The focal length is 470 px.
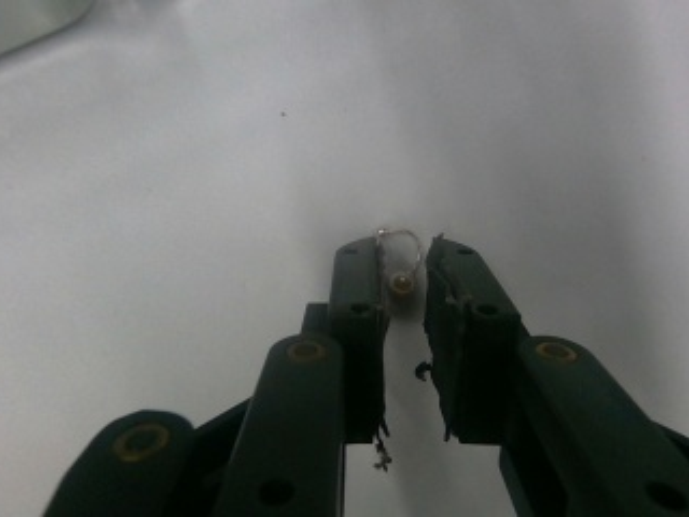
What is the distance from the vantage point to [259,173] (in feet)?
0.350

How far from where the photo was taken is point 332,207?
0.109 meters

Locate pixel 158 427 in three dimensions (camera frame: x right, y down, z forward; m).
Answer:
(-0.024, 0.022, 0.060)

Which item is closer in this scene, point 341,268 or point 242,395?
point 341,268

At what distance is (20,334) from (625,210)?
148mm

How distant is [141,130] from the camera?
0.341ft

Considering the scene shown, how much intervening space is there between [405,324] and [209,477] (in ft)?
0.213

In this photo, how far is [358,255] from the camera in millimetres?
94

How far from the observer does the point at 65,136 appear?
4.08 inches

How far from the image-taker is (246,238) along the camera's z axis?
10.9 centimetres

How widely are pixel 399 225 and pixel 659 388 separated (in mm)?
83

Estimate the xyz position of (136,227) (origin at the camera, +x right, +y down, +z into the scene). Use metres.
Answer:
(-0.047, -0.007, 0.108)

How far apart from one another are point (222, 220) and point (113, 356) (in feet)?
0.140

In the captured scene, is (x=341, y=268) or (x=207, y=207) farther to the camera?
(x=207, y=207)

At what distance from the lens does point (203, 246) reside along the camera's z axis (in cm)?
10.9

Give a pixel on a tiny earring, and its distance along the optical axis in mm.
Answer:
(399, 259), 112 mm

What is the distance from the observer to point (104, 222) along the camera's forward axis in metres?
0.108
